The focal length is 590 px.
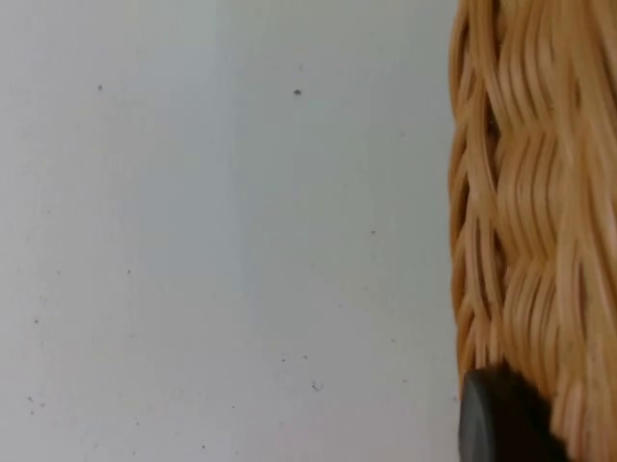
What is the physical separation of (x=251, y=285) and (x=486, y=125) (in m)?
0.08

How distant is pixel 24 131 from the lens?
0.15m

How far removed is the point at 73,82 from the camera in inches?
5.97

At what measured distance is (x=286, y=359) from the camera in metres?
0.17

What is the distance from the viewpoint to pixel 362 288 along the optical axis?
168mm

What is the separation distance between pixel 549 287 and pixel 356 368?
0.08 metres

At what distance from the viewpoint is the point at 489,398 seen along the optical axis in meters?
0.10

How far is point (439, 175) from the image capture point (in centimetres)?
16.8

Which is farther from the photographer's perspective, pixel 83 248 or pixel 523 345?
pixel 83 248

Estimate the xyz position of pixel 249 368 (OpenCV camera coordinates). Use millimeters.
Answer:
(-17, 35, 164)

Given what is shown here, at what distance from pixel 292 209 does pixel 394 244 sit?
31 millimetres

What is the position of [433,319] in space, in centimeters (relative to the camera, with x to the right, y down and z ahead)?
(3.5, 2.2, 17.1)

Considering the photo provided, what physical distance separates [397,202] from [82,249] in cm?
8.6

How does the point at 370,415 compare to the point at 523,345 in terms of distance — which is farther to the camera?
the point at 370,415

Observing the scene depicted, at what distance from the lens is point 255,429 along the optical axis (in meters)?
0.17

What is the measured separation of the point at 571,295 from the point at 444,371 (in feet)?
0.30

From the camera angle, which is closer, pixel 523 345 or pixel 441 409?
pixel 523 345

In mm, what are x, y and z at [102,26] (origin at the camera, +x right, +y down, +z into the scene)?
(-53, -55, 151)

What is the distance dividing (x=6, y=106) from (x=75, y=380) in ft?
0.24

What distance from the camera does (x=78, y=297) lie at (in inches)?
6.14

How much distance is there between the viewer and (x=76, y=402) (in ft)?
0.52
